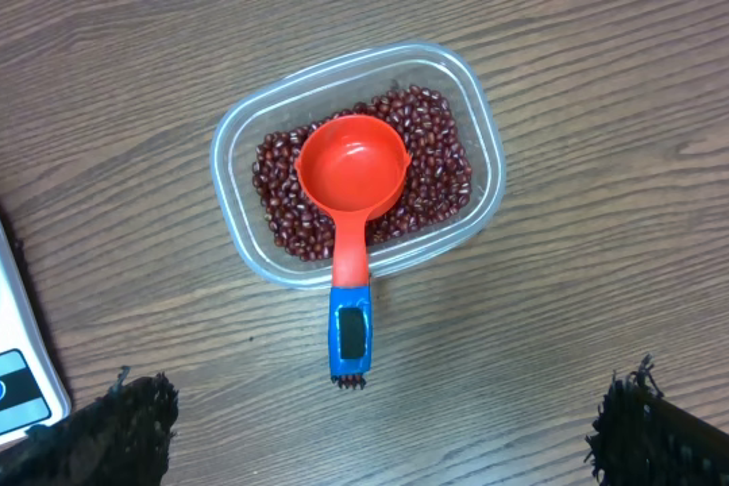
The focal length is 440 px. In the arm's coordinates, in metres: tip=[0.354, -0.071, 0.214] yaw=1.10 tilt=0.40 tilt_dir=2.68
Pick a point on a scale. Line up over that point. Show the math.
Scale: pixel (15, 398)
Going straight down, the gripper lands at: (394, 281)
Gap right in the picture ≈ -0.270 m
Gap up in the picture ≈ -0.085 m
Picture right, in the arm's axes = (cos(yaw), sin(yaw)) = (cos(1.10), sin(1.10)) = (0.454, 0.891)
Picture up, in the arm's axes = (-sin(yaw), cos(yaw)) = (-0.891, 0.454)
Move = gap right · picture right + gap up · picture up = -0.270 · (0.454, 0.891) + (-0.085) · (-0.891, 0.454) = (-0.047, -0.279) m
Target = tip + move = (0.354, -0.071) + (-0.047, -0.279) = (0.307, -0.350) m
Distance to move = √((-0.047)² + (-0.279)²) = 0.283 m
Lined up to begin with (within 0.02 m)? 0.283 ≥ 0.02, so no
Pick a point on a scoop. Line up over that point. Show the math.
Scoop: pixel (355, 159)
Going straight down, the gripper lands at: (394, 281)
Gap right in the picture ≈ -0.024 m
Gap up in the picture ≈ 0.081 m
Picture right, in the arm's axes = (cos(yaw), sin(yaw)) = (cos(1.10), sin(1.10)) = (0.454, 0.891)
Picture up, in the arm's axes = (-sin(yaw), cos(yaw)) = (-0.891, 0.454)
Move = gap right · picture right + gap up · picture up = -0.024 · (0.454, 0.891) + 0.081 · (-0.891, 0.454) = (-0.083, 0.015) m
Target = tip + move = (0.354, -0.071) + (-0.083, 0.015) = (0.271, -0.056) m
Distance to move = √((-0.083)² + 0.015²) = 0.084 m
Lined up to begin with (within 0.02 m)? 0.084 ≥ 0.02, so no
